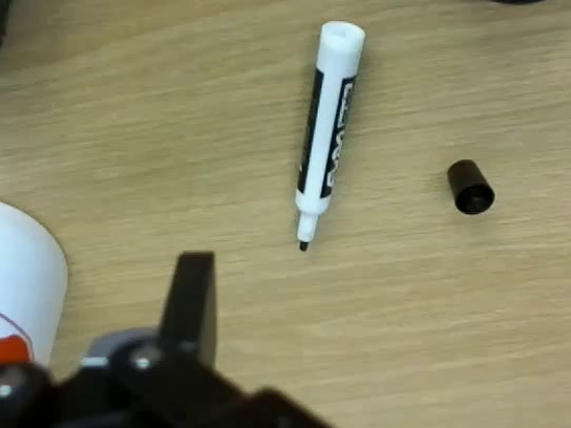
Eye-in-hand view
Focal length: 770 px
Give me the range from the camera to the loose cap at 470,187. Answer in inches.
approx. 14.0 in

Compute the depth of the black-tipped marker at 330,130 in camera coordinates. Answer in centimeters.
approx. 33.9 cm

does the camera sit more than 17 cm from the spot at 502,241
yes

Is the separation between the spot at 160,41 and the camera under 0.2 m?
no

